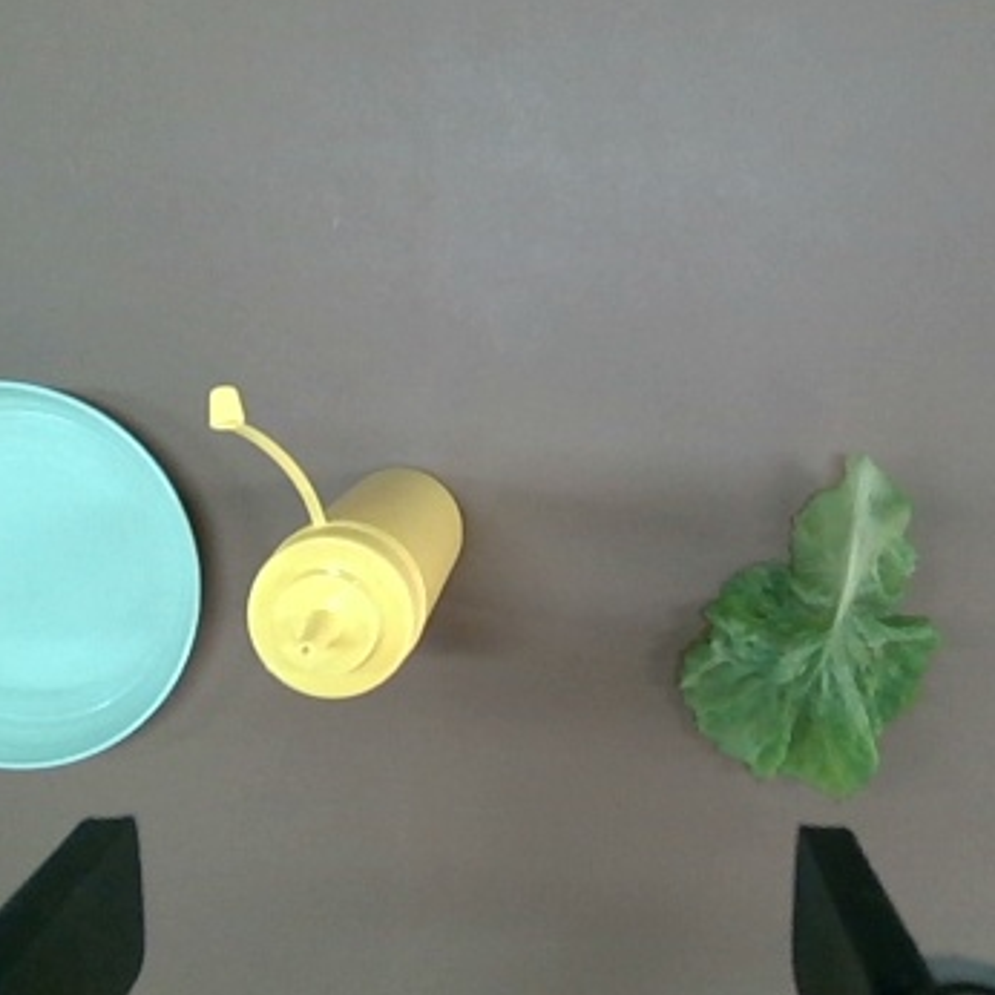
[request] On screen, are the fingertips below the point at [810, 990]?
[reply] no
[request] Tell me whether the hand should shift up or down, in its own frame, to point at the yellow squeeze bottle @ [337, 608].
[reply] down
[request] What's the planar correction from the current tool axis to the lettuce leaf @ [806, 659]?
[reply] right: 13.9 cm / down: 9.0 cm
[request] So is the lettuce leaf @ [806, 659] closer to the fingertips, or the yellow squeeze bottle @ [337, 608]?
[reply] the yellow squeeze bottle
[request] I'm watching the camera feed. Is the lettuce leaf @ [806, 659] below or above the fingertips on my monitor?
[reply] above
